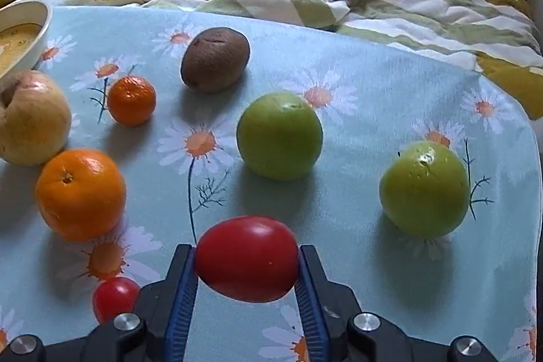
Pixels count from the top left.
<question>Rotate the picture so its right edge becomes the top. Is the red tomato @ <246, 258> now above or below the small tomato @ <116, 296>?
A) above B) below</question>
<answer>A</answer>
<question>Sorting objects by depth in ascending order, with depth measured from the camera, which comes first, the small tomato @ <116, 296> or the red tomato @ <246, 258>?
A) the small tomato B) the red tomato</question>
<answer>B</answer>
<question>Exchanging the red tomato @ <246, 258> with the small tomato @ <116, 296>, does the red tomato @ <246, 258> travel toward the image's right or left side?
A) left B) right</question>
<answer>A</answer>
